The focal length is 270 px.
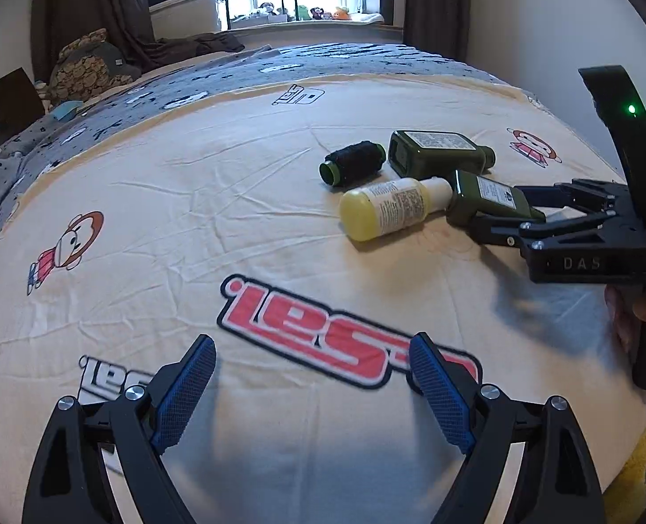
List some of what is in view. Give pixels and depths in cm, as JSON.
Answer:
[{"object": "white cap", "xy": [439, 194], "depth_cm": 16.7}, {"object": "grey patterned blanket", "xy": [225, 81], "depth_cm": 45.9}]

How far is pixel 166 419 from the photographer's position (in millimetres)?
62

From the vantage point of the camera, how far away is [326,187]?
20.3 centimetres

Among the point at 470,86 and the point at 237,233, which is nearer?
the point at 237,233

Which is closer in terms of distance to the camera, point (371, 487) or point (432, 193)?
point (371, 487)

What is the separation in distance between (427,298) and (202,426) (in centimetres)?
13.1

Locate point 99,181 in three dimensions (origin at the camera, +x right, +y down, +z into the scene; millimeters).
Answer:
(-292, -107, 256)

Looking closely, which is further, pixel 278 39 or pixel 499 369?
pixel 278 39

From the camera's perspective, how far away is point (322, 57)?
56.6 centimetres

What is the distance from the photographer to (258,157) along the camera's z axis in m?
0.239

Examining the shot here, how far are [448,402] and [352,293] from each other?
0.261 ft

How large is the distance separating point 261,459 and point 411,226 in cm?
16.0

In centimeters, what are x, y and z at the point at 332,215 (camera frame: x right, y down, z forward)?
(0.7, -3.2, 18.3)

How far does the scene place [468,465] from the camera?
44 mm

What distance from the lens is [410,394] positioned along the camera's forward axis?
0.108 metres

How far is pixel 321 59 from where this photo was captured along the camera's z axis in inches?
21.55

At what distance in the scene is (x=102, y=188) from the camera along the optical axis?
24.3 centimetres

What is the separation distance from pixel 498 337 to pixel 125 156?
448mm
